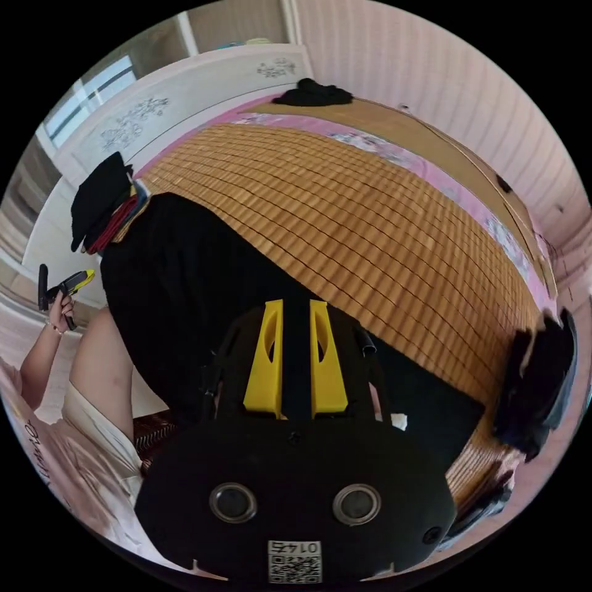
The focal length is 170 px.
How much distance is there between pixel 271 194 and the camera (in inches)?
15.01

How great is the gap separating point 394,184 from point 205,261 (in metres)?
0.532

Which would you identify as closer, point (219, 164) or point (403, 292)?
point (403, 292)

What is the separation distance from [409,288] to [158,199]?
0.771m

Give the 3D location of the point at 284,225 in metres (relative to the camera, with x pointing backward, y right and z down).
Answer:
(-0.350, -0.028, -0.165)

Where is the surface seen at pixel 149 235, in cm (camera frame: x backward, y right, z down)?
(-35.6, -41.0, -18.5)

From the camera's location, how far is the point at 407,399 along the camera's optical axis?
0.232 metres

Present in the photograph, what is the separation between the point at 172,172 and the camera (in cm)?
48.6

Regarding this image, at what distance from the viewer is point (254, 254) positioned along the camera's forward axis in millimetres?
324

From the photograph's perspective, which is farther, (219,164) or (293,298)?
(219,164)

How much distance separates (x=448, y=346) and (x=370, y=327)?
6.93 inches

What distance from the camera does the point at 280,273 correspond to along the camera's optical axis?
0.310 metres

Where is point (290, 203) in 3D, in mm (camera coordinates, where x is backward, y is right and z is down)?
(-370, -17, -233)

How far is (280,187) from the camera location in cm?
38.8

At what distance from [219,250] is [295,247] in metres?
0.158

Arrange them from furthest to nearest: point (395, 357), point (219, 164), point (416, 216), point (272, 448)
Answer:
point (219, 164), point (416, 216), point (395, 357), point (272, 448)

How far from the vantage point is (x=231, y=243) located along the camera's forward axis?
13.16 inches

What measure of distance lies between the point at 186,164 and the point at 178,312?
2.175ft

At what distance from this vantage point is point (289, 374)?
0.849 ft

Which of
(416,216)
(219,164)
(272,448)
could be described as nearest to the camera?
(272,448)

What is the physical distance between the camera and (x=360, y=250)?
32.4 centimetres

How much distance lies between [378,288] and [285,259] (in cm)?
18.1
